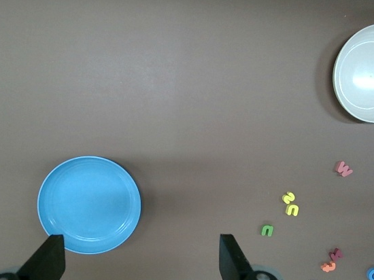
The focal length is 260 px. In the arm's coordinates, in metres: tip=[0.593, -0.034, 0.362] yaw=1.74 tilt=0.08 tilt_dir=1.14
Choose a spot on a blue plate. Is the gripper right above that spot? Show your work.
Blue plate: at (88, 204)
Spot straight below the gripper: (140, 146)
Offset right in the image ~ -0.110 m
Offset up in the image ~ -0.114 m
Image right, in the arm's axes = (cos(yaw), sin(yaw)) = (cos(1.74), sin(1.74)) = (-0.168, 0.986)
Image up, in the arm's axes = (-sin(yaw), cos(yaw)) = (-0.986, -0.168)
Move = offset right * image right + offset up * image up = -0.110 * (-0.168, 0.986) + (-0.114) * (-0.986, -0.168) = (0.131, -0.089) m
New position = tip + move = (0.593, -0.034) + (0.131, -0.089) = (0.724, -0.123) m
Length of the move = sqrt(0.131**2 + (-0.089)**2) = 0.158 m
Lined up (within 0.02 m)? 0.158 >= 0.02, so no
